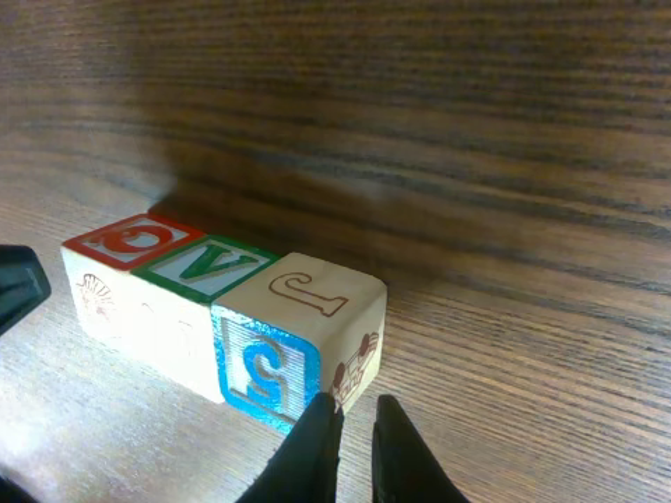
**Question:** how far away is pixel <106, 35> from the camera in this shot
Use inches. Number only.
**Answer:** 5.2

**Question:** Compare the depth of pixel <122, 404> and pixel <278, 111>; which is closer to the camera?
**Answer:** pixel <278, 111>

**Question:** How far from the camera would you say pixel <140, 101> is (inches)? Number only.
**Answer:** 5.3

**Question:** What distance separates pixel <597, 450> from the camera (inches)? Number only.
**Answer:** 3.9

